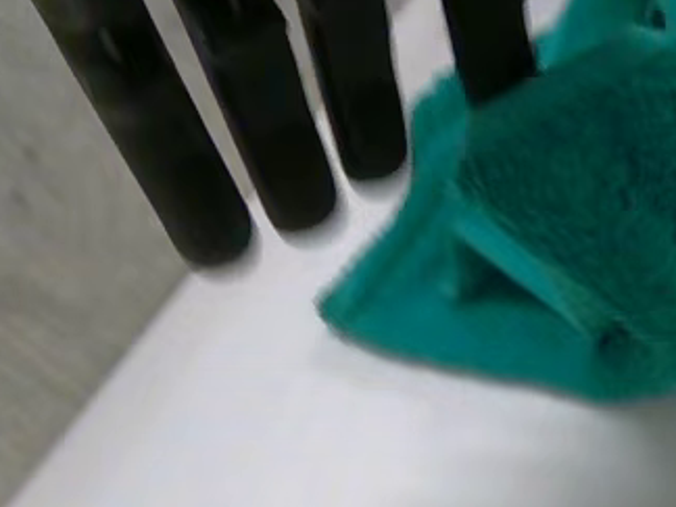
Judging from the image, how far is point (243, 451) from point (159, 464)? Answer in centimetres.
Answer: 9.8
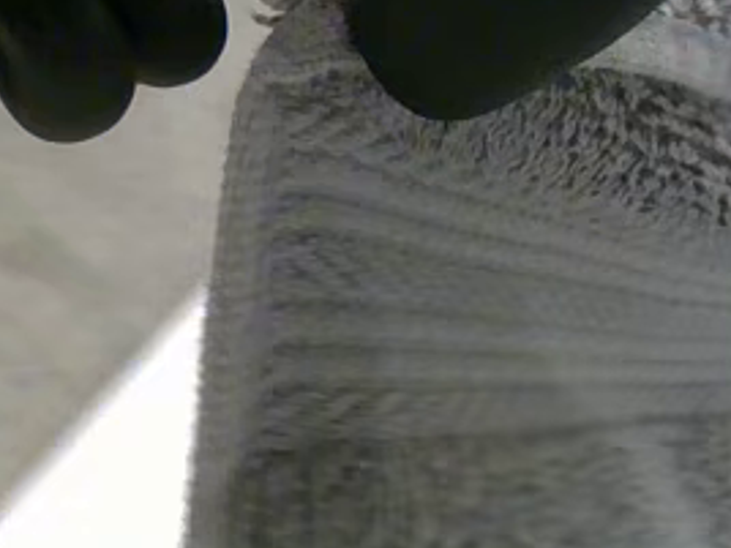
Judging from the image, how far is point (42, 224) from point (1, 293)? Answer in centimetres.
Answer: 5.2
